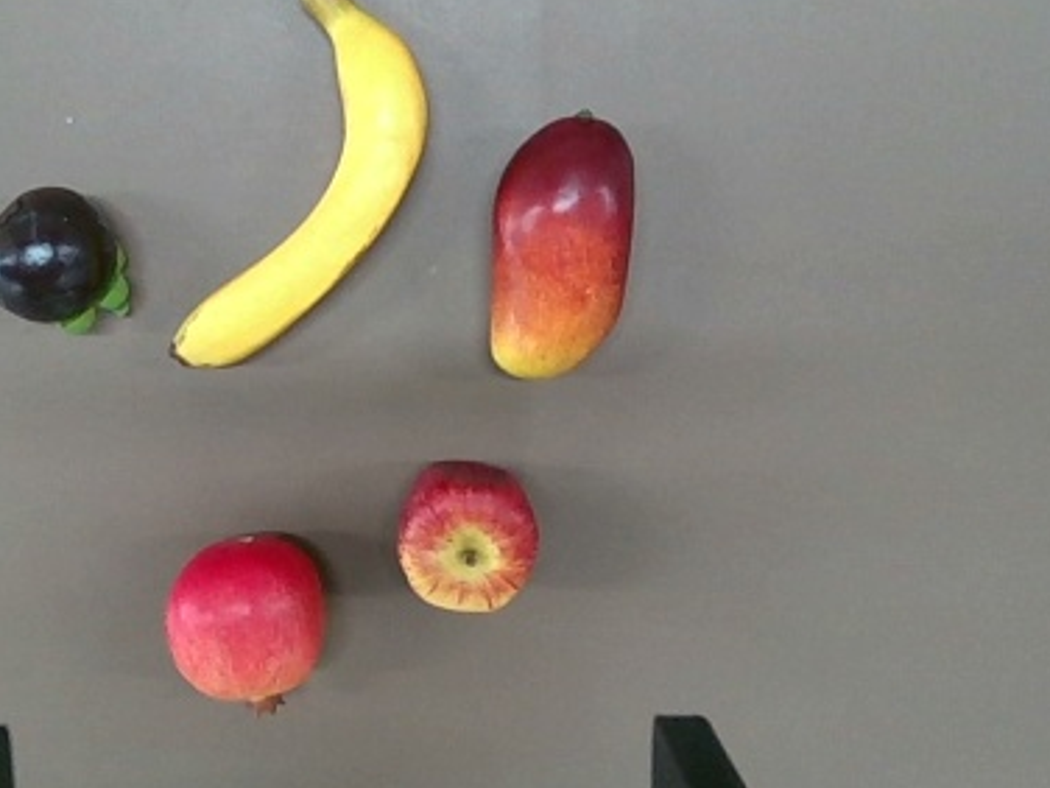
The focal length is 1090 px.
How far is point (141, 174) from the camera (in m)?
0.52
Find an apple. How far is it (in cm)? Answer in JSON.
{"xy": [470, 532], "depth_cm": 49.4}
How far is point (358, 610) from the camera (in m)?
0.57
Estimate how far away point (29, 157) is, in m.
0.52
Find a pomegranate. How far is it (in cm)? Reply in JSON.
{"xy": [247, 602], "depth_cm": 50.2}
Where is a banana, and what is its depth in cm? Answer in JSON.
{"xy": [291, 280], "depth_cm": 49.6}
